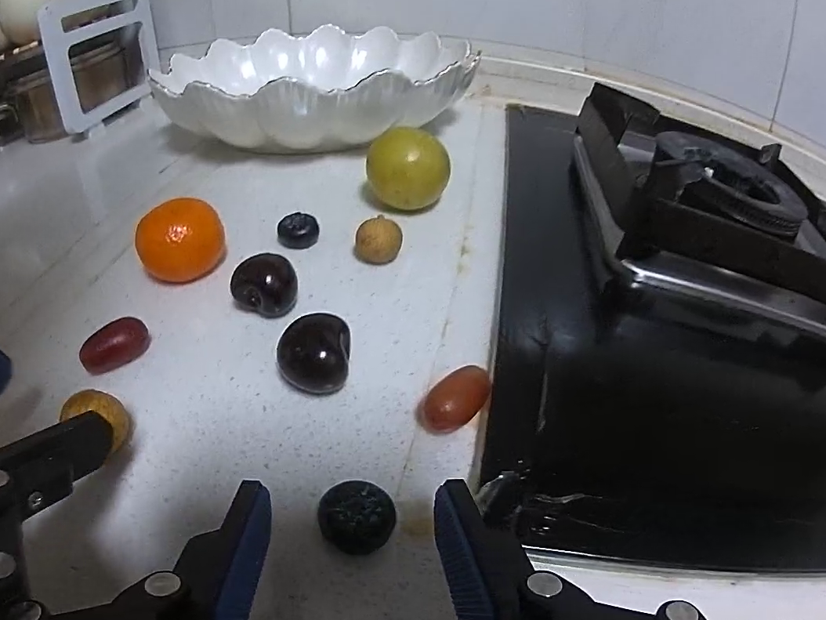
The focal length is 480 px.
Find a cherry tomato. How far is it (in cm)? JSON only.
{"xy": [455, 400], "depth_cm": 15.7}
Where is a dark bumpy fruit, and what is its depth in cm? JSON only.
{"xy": [357, 517], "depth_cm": 13.1}
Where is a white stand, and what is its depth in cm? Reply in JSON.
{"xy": [95, 59], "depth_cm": 41.8}
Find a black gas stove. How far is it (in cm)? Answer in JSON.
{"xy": [698, 200], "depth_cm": 21.3}
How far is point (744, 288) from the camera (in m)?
0.191
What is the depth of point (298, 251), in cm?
24.5
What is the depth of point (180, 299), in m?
0.222
